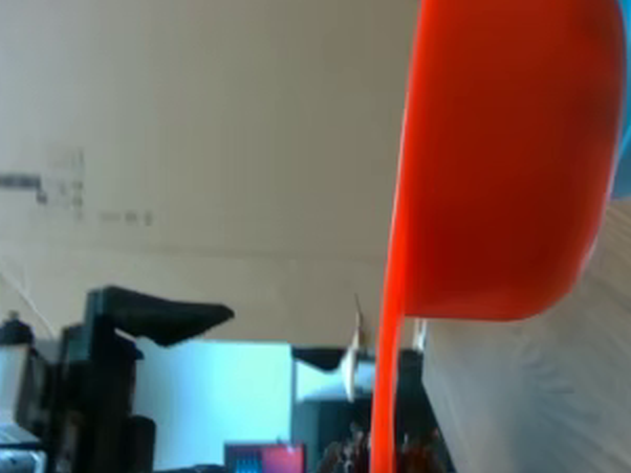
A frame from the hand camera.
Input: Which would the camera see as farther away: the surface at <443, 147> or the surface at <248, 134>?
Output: That would be the surface at <248, 134>.
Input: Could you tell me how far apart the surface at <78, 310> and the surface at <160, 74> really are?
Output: 15.4 in or so.
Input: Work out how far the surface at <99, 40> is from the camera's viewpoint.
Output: 38.6 in or so.
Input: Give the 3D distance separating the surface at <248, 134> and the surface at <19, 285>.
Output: Somewhere around 16.5 in.
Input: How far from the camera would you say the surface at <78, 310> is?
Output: The camera is 43.6 in from the surface at <78, 310>.
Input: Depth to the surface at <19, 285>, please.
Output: Roughly 43.0 in from the viewpoint.
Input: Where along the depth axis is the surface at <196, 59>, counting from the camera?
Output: 39.2 in from the camera.
